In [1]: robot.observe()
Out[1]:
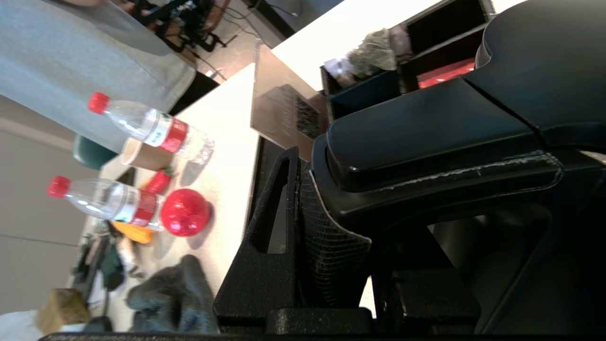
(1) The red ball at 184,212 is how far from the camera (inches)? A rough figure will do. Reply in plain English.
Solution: As far as I can tell, the red ball at 184,212 is 19in from the camera.
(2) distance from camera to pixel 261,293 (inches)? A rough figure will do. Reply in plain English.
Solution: The range from the camera to pixel 261,293 is 3in.
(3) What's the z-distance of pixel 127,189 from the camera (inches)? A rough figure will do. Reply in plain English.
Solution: As far as I can tell, pixel 127,189 is 20in from the camera.
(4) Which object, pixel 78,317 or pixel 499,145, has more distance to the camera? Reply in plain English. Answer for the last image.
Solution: Ranking pixel 78,317 and pixel 499,145 by depth, the farther comes out as pixel 78,317.
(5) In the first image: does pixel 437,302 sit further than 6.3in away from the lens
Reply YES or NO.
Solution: NO
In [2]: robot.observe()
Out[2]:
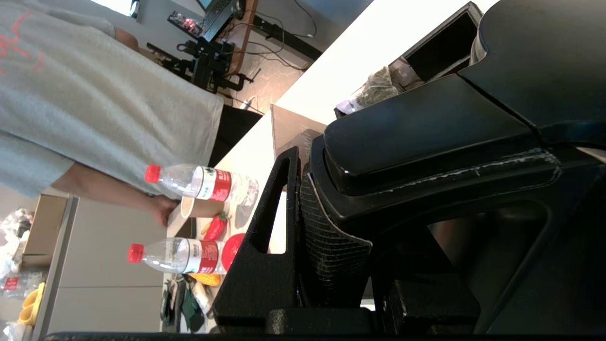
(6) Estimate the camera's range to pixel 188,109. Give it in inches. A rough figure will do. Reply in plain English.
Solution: From where the picture was taken, pixel 188,109 is about 36in away.
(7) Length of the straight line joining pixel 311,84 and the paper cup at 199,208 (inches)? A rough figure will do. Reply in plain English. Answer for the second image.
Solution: The direct distance between pixel 311,84 and the paper cup at 199,208 works out to 14in.
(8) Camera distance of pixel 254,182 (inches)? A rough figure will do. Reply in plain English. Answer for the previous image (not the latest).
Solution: From the lens, pixel 254,182 is about 19in away.
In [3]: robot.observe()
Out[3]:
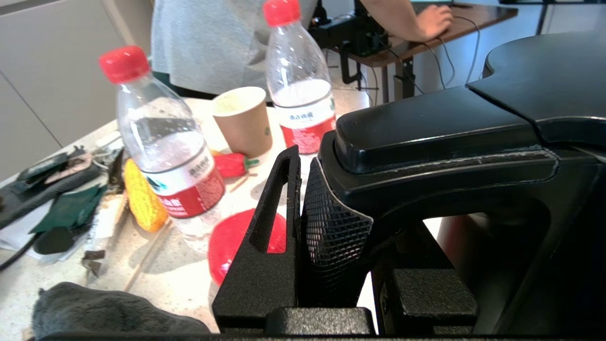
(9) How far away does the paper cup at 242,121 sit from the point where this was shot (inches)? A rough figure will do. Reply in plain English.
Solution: From where the picture was taken, the paper cup at 242,121 is about 16in away.
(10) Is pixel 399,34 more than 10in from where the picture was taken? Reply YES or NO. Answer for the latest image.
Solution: YES
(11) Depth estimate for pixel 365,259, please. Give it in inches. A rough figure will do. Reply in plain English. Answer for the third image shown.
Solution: The estimated depth of pixel 365,259 from the camera is 3in.
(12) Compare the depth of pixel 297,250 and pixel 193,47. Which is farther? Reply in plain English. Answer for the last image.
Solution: Out of pixel 297,250 and pixel 193,47, the one further from the camera is pixel 193,47.
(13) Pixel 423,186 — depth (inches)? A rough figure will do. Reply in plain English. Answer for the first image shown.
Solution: As far as I can tell, pixel 423,186 is 3in from the camera.
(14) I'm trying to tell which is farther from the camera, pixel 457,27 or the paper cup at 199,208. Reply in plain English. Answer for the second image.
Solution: Of pixel 457,27 and the paper cup at 199,208, the one farther from the camera is the paper cup at 199,208.
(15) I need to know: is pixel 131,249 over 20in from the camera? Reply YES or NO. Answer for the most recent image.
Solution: NO
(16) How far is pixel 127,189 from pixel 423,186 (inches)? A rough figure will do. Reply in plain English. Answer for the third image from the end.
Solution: The direct distance between pixel 127,189 and pixel 423,186 works out to 22in.
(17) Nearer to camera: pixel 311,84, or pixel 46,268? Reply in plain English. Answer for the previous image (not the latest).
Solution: Comparing pixel 311,84 and pixel 46,268, the smaller distance from the camera belongs to pixel 311,84.
